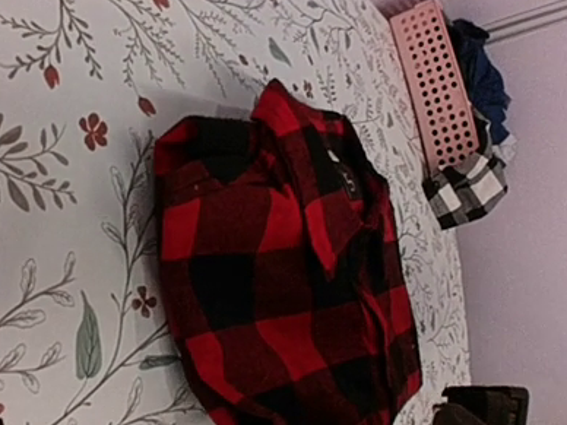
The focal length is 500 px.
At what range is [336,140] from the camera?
13.50 inches

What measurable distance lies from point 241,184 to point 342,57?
316 millimetres

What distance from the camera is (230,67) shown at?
1.021 feet

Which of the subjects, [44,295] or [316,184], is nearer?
[44,295]

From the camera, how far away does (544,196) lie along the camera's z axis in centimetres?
79.5

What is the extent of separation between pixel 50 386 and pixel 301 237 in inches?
5.60

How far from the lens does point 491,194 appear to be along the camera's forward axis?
675 mm

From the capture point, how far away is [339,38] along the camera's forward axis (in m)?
0.508

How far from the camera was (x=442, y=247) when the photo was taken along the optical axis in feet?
2.300

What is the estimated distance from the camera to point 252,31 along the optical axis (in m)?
0.347

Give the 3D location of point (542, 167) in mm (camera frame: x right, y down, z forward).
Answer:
(460, -74, 801)

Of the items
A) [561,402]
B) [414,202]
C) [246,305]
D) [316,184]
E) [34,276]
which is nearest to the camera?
[34,276]

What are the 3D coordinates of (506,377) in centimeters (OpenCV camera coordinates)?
(39.6, 28.9, 79.1)

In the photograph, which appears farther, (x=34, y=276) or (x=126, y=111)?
(x=126, y=111)

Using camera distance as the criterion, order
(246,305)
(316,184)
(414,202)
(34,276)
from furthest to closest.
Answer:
(414,202) > (316,184) > (246,305) > (34,276)

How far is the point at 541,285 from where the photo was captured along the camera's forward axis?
30.70 inches

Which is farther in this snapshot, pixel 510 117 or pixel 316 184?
pixel 510 117

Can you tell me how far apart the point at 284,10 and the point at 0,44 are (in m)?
0.281

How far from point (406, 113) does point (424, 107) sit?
0.137ft

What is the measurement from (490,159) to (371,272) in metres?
0.402

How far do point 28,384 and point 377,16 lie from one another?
0.666 metres

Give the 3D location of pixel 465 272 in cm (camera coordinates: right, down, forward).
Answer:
(32.6, 10.8, 85.2)

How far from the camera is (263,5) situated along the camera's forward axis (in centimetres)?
37.3
